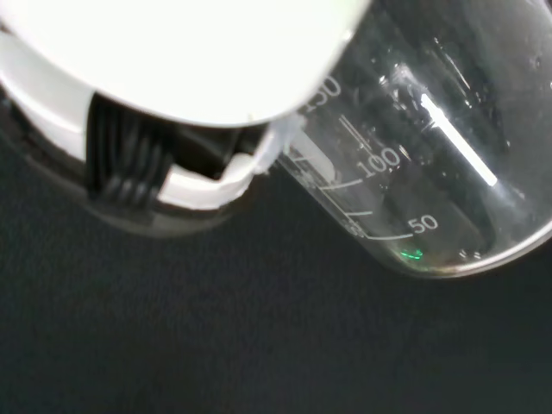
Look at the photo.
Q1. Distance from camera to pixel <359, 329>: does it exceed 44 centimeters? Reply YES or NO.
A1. NO

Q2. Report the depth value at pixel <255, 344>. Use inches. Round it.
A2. Its depth is about 12 inches.

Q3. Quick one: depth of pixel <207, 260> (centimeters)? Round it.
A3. I'd estimate 29 centimeters.

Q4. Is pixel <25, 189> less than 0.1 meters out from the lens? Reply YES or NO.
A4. NO

